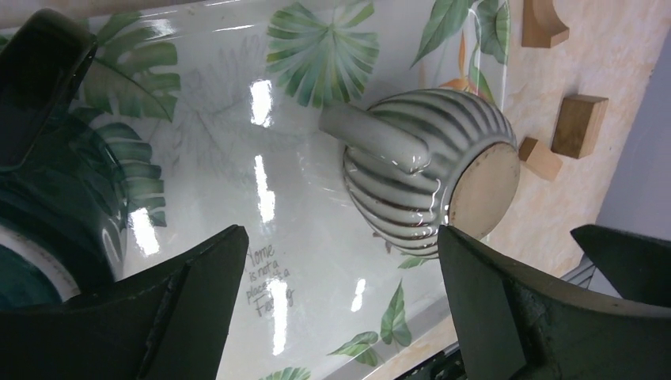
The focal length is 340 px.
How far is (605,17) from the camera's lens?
0.34 meters

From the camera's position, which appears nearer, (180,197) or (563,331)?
(563,331)

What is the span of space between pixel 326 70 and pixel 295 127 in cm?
3.6

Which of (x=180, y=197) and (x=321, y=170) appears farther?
(x=321, y=170)

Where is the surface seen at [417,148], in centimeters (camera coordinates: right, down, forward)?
(3.6, -2.0, 16.1)

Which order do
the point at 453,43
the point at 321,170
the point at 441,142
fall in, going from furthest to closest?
the point at 453,43 > the point at 321,170 > the point at 441,142

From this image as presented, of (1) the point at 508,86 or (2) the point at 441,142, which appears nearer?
(2) the point at 441,142

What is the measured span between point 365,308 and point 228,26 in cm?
23.5

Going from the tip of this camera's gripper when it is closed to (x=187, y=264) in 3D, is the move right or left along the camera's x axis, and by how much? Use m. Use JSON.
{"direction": "left", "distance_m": 0.044}

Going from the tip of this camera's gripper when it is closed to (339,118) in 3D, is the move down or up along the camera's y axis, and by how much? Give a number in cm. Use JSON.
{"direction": "up", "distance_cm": 5.4}

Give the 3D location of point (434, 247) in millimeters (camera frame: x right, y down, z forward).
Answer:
(51, 31, 187)

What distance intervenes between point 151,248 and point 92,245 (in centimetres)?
9.7

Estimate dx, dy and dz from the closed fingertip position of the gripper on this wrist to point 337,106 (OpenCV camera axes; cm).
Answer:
(-0.2, -6.1, 2.0)

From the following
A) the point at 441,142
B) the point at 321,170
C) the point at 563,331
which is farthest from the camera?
the point at 321,170

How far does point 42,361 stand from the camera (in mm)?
52

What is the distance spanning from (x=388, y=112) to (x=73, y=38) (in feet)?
0.44

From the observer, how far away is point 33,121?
82 millimetres

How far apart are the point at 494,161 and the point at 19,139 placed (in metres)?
0.18

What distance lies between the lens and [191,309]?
0.310 feet

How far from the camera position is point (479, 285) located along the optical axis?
0.342ft

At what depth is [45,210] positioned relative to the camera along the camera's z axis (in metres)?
0.08

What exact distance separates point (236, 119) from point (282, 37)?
0.05m

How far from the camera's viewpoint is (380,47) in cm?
20.7

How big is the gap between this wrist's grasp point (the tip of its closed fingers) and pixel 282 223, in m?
0.07

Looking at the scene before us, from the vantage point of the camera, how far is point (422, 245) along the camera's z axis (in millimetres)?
187

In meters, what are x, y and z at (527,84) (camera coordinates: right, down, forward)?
(0.170, -0.096, 0.309)

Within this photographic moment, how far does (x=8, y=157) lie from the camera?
0.08m
